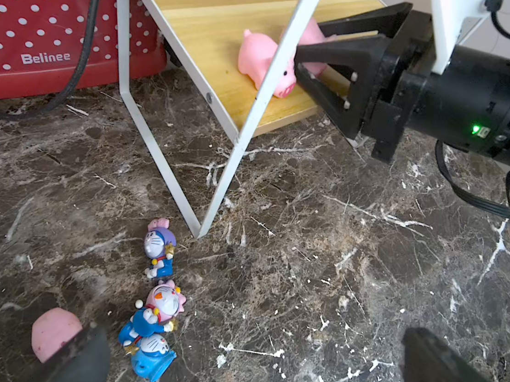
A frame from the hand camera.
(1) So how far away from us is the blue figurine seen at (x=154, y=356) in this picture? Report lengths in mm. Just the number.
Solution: 237
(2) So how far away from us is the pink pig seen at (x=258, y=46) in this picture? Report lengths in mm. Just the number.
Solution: 215
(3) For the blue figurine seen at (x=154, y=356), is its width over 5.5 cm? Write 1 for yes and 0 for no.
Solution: 0
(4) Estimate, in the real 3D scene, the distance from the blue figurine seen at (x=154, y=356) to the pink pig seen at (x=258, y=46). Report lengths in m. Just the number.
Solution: 0.230
